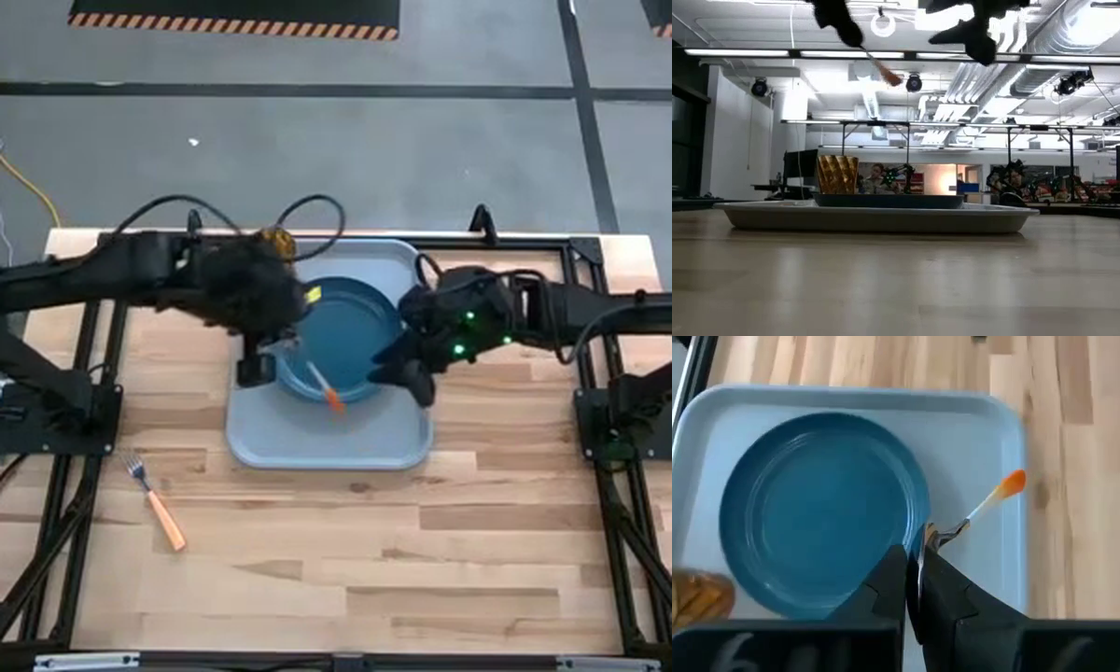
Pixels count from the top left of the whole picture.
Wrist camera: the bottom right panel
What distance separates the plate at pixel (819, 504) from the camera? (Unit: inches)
14.8 in
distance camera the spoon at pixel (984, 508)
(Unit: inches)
14.6 in
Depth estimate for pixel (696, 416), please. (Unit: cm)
40.3 cm
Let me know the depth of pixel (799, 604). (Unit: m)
0.321 m
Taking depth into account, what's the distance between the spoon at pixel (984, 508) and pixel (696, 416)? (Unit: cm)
40.3 cm
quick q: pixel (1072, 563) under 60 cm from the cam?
yes
